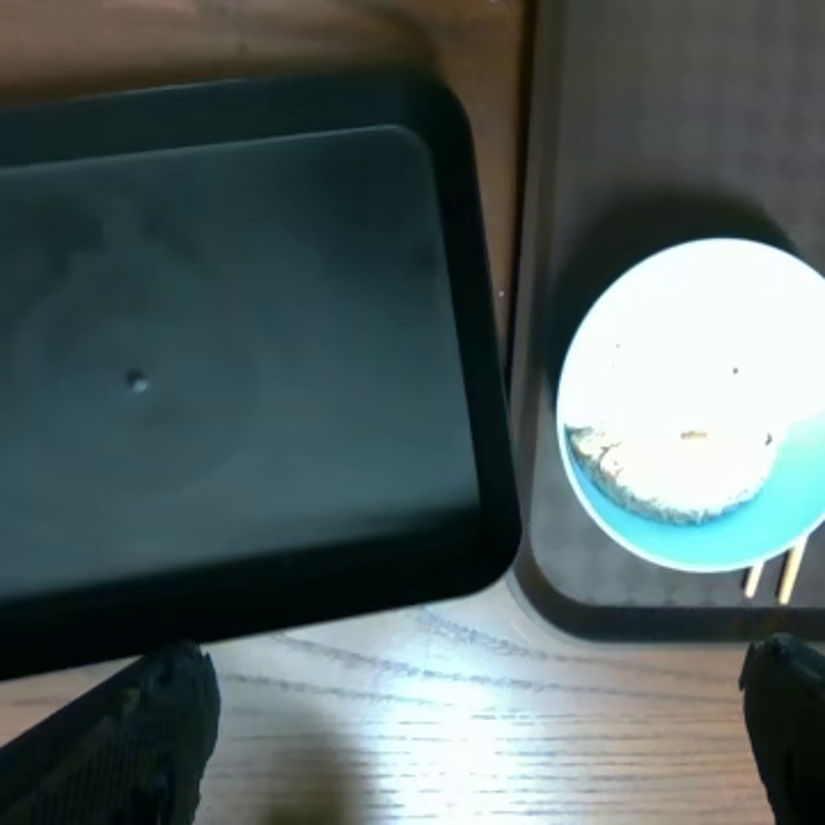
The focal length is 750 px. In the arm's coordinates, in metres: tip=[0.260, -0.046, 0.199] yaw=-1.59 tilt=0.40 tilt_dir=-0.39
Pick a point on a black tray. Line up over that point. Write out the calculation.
Black tray: pixel (120, 425)
Spot straight below the gripper: (392, 453)
Gap right in the image: about -0.105 m
Gap up in the image: about 0.012 m
Image right, in the arm's axes = (cos(yaw), sin(yaw)) = (cos(-1.59), sin(-1.59)) = (-0.019, -1.000)
Image up, in the arm's axes = (-sin(yaw), cos(yaw)) = (1.000, -0.019)
Move = gap right * image right + gap up * image up = -0.105 * (-0.019, -1.000) + 0.012 * (1.000, -0.019) = (0.014, 0.105) m
New position = tip + move = (0.260, -0.046) + (0.014, 0.105) = (0.274, 0.059) m
Distance to move = sqrt(0.014^2 + 0.105^2) = 0.106 m
Lined up before the move (within 0.02 m)? 0.106 >= 0.02, so no
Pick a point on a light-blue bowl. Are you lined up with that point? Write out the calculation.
Light-blue bowl: pixel (723, 296)
Spot straight below the gripper: (392, 453)
Gap right in the image: about 0.125 m
Gap up in the image: about 0.063 m
Image right, in the arm's axes = (cos(yaw), sin(yaw)) = (cos(-1.59), sin(-1.59)) = (-0.019, -1.000)
Image up, in the arm's axes = (-sin(yaw), cos(yaw)) = (1.000, -0.019)
Move = gap right * image right + gap up * image up = 0.125 * (-0.019, -1.000) + 0.063 * (1.000, -0.019) = (0.061, -0.126) m
New position = tip + move = (0.260, -0.046) + (0.061, -0.126) = (0.321, -0.172) m
Distance to move = sqrt(0.061^2 + (-0.126)^2) = 0.140 m
Lined up (within 0.02 m)? 0.140 >= 0.02, so no
